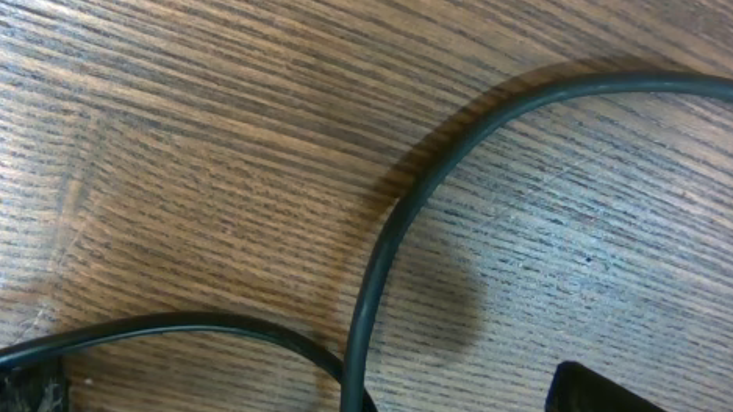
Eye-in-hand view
Q: Can you tell how far the surface at <402, 116> is from the camera?
A: approx. 9.4 centimetres
Q: From the camera's viewpoint, is the surface at <132, 133> closer in than the surface at <444, 408>? True or false?
A: true
Q: The surface at <225, 384> is less than 7 centimetres from camera, true? True or false?
A: false
Q: Please tell me the depth of the surface at <107, 86> as seen from the camera.
A: approx. 7.9 centimetres
